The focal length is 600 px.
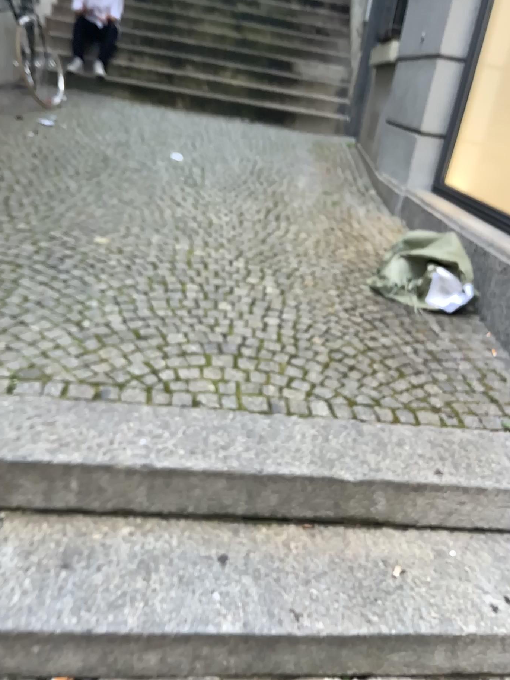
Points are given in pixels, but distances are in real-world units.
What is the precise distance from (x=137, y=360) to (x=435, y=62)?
2.70 m

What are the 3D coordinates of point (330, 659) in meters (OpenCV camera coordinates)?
(0.15, 0.64, 1.22)

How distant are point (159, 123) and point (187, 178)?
1130 mm

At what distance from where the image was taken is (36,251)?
229cm

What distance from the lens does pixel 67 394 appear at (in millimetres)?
1520

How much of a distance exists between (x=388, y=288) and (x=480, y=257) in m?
0.40

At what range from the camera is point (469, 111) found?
3353 millimetres

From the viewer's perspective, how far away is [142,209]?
2910 mm

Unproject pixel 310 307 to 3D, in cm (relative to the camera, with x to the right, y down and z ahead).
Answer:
(20, -12, 221)

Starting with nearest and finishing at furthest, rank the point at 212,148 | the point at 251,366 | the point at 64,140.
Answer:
the point at 251,366, the point at 64,140, the point at 212,148

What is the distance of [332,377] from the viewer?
1.79m

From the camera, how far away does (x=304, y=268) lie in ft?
8.42

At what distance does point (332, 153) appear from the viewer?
442cm

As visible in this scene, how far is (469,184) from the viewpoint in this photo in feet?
11.6

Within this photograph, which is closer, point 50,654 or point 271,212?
point 50,654

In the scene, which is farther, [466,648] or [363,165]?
[363,165]

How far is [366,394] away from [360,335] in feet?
1.19

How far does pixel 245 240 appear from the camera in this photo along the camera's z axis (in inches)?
110

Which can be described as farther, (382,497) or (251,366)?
(251,366)

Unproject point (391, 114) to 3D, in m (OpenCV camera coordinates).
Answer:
(0.85, -1.41, 3.74)

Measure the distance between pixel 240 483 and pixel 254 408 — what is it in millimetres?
282

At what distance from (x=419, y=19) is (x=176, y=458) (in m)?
3.37

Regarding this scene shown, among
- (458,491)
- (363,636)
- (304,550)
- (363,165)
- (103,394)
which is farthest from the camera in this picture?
(363,165)
